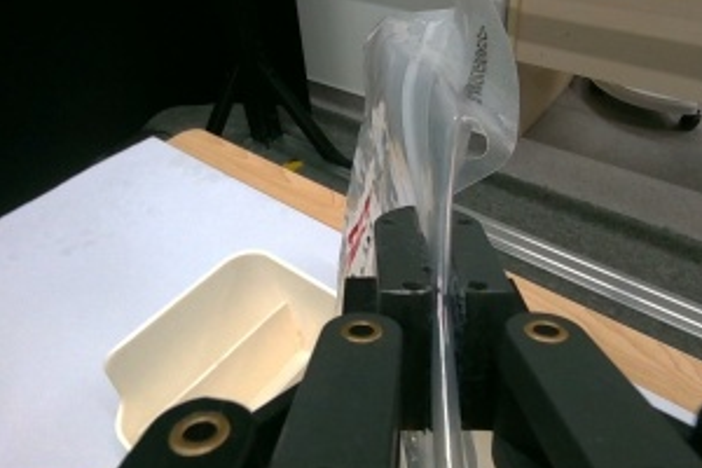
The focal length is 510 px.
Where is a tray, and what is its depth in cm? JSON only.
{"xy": [200, 335], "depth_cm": 36.0}
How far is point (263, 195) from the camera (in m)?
0.560
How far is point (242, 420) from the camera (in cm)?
5.6
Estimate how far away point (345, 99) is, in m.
1.834
